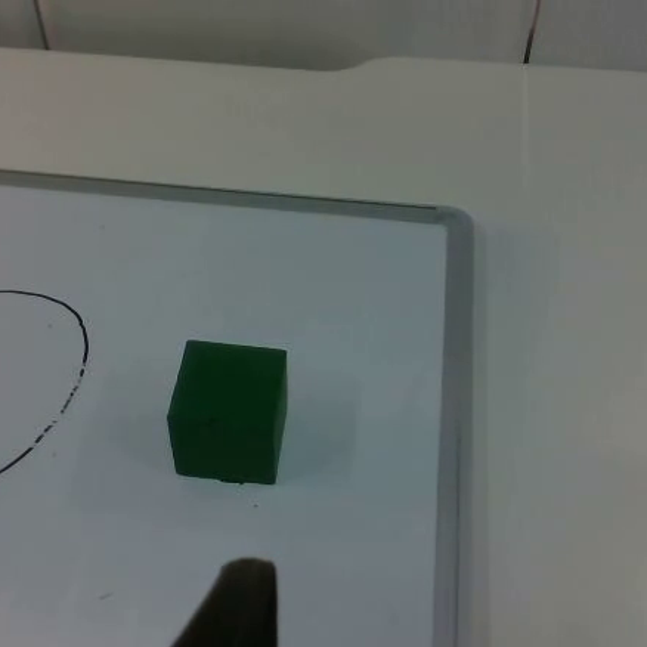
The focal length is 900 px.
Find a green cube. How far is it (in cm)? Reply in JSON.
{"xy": [226, 411], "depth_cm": 41.2}
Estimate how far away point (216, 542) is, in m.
0.423
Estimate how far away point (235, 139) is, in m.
0.640
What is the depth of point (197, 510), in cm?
43.4
